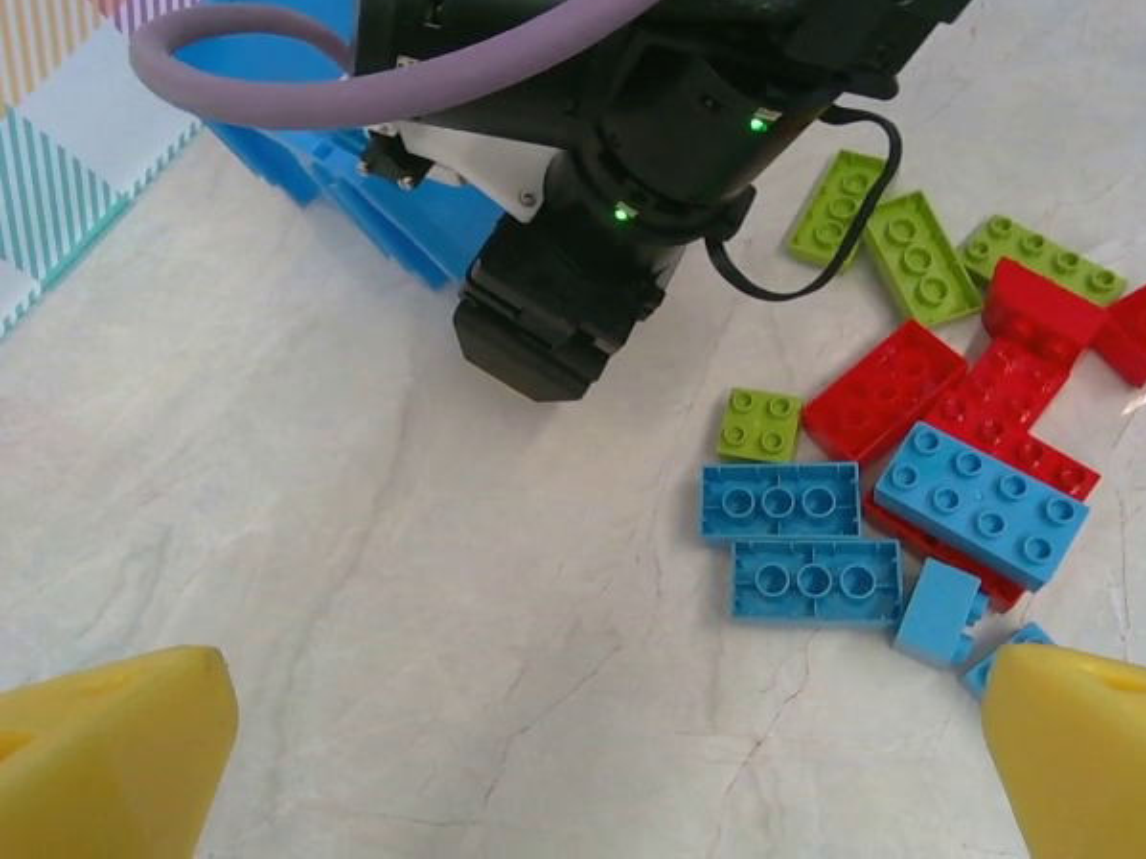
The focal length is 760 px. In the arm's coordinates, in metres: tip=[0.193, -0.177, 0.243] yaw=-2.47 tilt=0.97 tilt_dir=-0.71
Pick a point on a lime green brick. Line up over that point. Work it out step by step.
Lime green brick: at (759, 426)
Spot straight below the gripper: (764, 760)
Gap right in the picture ≈ 0.014 m
Gap up in the picture ≈ 0.130 m
Picture right, in the arm's axes = (cos(yaw), sin(yaw)) = (cos(-2.47), sin(-2.47)) = (-0.783, -0.622)
Picture up, in the arm's axes = (-sin(yaw), cos(yaw)) = (0.622, -0.783)
Move = gap right × picture right + gap up × picture up = 0.014 × (-0.783, -0.622) + 0.130 × (0.622, -0.783) = (0.070, -0.110) m
Target = tip + move = (0.193, -0.177) + (0.070, -0.110) = (0.263, -0.287) m
Distance to move = √(0.070² + (-0.110)²) = 0.130 m
Lined up already (within 0.02 m)? 0.130 ≥ 0.02, so no
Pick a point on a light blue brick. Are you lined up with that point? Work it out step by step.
Light blue brick: at (982, 505)
Spot straight below the gripper: (764, 760)
Gap right in the picture ≈ 0.088 m
Gap up in the picture ≈ 0.078 m
Picture right, in the arm's axes = (cos(yaw), sin(yaw)) = (cos(-2.47), sin(-2.47)) = (-0.783, -0.622)
Picture up, in the arm's axes = (-sin(yaw), cos(yaw)) = (0.622, -0.783)
Move = gap right × picture right + gap up × picture up = 0.088 × (-0.783, -0.622) + 0.078 × (0.622, -0.783) = (-0.020, -0.116) m
Target = tip + move = (0.193, -0.177) + (-0.020, -0.116) = (0.173, -0.293) m
Distance to move = √((-0.020)² + (-0.116)²) = 0.118 m
Lined up (within 0.02 m)? 0.118 ≥ 0.02, so no
